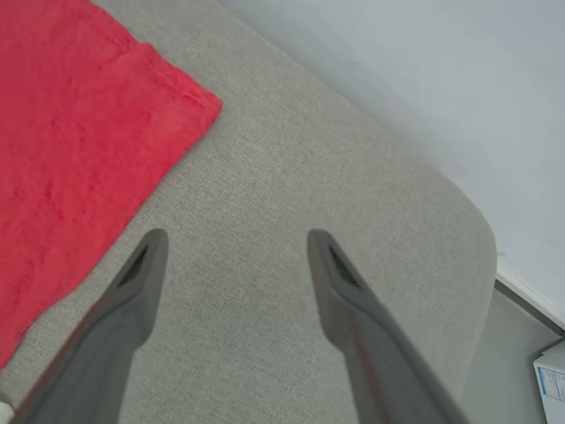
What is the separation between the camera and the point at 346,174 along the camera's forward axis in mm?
359

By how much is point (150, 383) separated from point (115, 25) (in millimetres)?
295

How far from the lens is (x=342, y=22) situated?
0.440 meters

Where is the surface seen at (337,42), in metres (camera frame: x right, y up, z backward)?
(0.068, 0.216, -0.465)

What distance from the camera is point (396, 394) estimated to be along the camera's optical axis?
6.5 centimetres

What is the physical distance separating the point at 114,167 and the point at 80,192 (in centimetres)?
3.2

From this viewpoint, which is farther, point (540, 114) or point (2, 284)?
point (540, 114)

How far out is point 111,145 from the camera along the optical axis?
0.261 m

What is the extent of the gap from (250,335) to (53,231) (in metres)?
0.172

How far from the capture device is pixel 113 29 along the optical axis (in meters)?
0.283

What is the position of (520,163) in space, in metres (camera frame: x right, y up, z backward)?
(0.310, 0.064, -0.506)

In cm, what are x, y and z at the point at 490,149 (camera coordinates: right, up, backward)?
(27.4, 8.3, -50.9)

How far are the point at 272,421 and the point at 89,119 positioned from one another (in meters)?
0.285

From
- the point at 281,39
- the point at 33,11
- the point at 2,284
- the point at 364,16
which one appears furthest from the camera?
the point at 281,39

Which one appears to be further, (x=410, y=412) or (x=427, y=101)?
(x=427, y=101)

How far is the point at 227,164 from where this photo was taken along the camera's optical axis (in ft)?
0.990

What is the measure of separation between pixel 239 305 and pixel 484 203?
0.481 m

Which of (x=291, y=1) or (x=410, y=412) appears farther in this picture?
(x=291, y=1)

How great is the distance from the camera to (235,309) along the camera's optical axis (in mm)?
283

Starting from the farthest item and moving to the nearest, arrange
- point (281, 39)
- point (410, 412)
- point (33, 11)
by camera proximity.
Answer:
point (281, 39)
point (33, 11)
point (410, 412)

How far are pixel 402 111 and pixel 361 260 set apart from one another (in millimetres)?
270

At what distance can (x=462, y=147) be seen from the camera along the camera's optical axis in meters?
0.528

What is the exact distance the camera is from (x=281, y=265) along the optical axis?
307 millimetres
